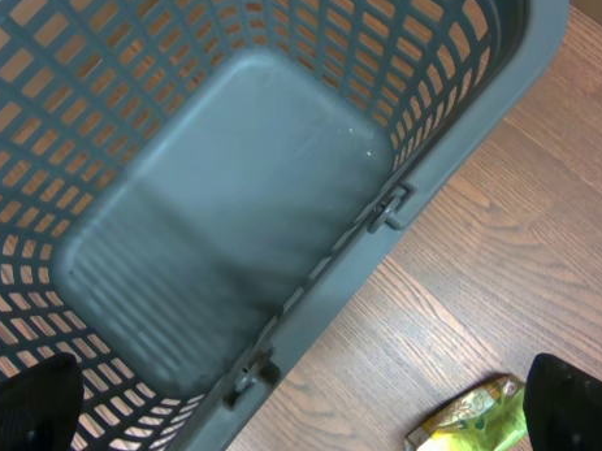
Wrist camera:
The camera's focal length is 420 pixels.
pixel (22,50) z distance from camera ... 12 inches
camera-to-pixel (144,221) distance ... 18 inches
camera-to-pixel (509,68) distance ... 8 inches
